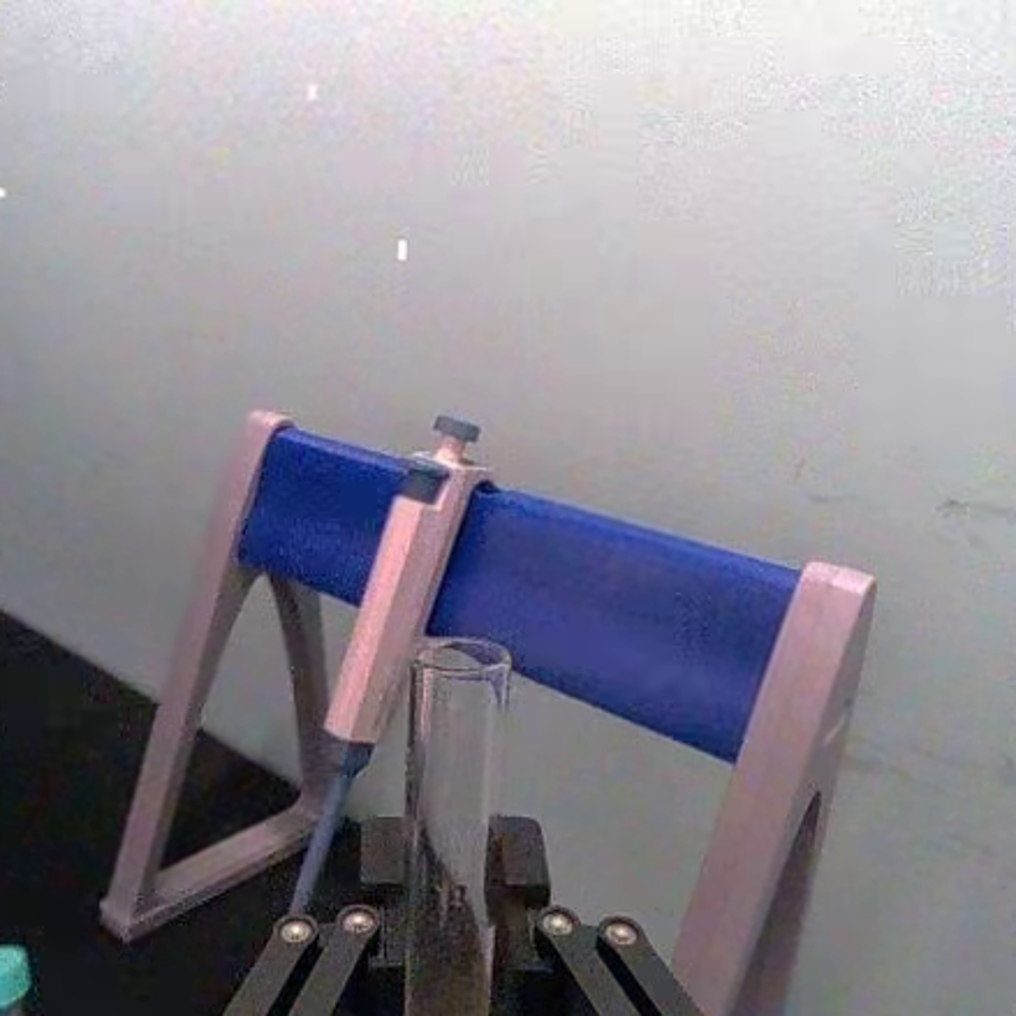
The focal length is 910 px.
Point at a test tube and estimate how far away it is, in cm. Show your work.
Position in the image: (457, 681)
Opposite edges: (407, 831), (490, 836)
Span in pixels = sqrt((490 - 407)^2 + (836 - 831)^2) = 83 px
Real span: about 1.3 cm
Depth = focal length * real span / span in pixels = 910 * 1.3 / 83 = 14.3 cm
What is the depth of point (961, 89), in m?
0.339
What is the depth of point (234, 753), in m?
0.659
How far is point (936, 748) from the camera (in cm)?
38.3
